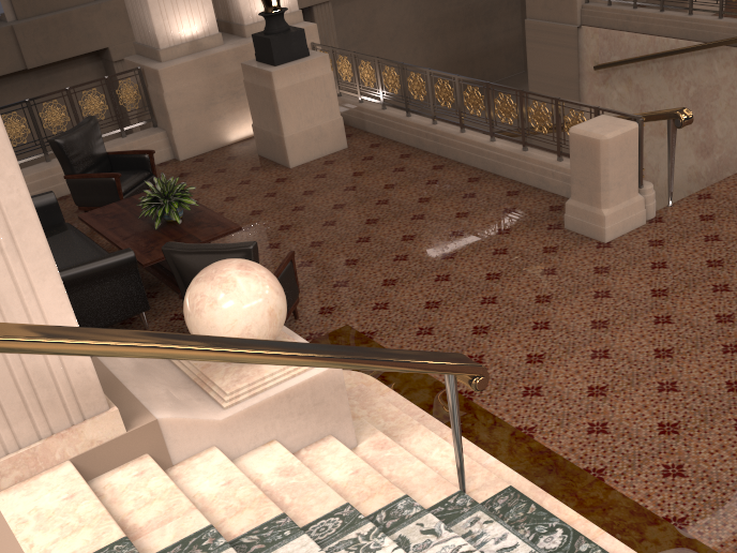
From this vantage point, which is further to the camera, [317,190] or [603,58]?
[603,58]

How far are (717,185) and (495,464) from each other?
13.1 ft

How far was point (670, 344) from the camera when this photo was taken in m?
5.83

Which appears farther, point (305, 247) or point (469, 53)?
point (469, 53)

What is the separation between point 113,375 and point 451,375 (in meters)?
1.63

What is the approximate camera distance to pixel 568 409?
5.38 metres

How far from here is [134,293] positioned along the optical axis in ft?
22.7

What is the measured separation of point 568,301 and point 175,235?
308cm

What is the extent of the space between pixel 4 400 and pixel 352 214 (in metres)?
4.99

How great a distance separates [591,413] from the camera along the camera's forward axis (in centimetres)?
531

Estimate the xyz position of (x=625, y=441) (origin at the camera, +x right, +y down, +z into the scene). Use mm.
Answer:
(1398, 890, 5035)

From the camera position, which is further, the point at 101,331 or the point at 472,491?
the point at 472,491

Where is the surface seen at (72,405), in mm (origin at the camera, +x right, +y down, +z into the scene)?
(-1236, 539, 3940)

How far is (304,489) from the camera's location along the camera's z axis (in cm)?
416

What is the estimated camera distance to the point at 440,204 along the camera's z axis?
331 inches

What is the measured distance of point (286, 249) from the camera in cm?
804

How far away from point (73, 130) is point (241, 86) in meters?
2.22

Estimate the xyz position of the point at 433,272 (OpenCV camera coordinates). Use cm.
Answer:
(49, -2, 723)

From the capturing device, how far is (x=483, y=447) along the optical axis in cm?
518

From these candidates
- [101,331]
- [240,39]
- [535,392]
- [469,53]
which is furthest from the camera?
[469,53]

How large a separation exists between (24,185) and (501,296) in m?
3.86

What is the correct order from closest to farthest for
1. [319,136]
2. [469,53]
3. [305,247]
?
[305,247], [319,136], [469,53]

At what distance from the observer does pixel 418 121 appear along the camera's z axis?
31.9 ft
